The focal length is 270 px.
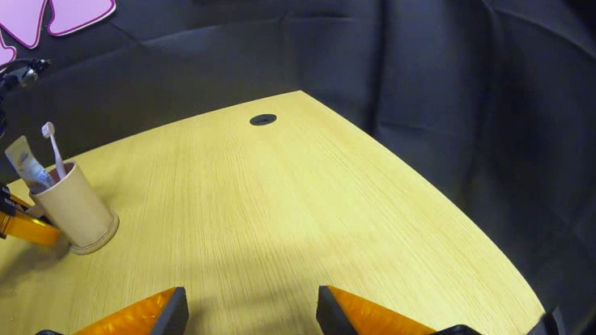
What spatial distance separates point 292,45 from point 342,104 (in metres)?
0.21

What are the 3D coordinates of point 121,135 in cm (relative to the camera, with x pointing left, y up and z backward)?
(41.9, 9.6, -52.1)

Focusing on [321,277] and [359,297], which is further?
[321,277]

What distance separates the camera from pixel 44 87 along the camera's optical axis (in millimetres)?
335

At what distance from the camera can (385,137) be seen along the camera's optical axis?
0.64 metres

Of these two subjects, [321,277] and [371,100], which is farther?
[371,100]

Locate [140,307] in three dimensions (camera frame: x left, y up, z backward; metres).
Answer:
(0.078, -0.084, -0.099)

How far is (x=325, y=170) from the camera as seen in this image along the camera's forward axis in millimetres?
343

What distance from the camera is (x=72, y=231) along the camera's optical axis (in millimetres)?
222

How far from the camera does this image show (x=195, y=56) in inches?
18.54

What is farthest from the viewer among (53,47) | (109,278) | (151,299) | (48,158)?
(48,158)

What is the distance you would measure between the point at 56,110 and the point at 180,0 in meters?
0.40

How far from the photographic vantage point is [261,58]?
0.54 m

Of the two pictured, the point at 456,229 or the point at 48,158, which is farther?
the point at 48,158

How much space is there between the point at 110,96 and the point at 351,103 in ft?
1.89

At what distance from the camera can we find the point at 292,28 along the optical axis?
1.659 feet

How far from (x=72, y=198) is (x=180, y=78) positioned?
383 millimetres

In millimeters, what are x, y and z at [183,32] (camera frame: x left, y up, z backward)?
(212, 317, -424)

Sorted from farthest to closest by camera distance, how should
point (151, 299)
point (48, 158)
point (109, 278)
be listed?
point (48, 158) > point (109, 278) > point (151, 299)

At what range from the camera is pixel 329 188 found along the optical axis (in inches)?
12.24

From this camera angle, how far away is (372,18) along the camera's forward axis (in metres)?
0.51

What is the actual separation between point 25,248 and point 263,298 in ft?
1.32

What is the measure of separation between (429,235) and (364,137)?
8.49 inches
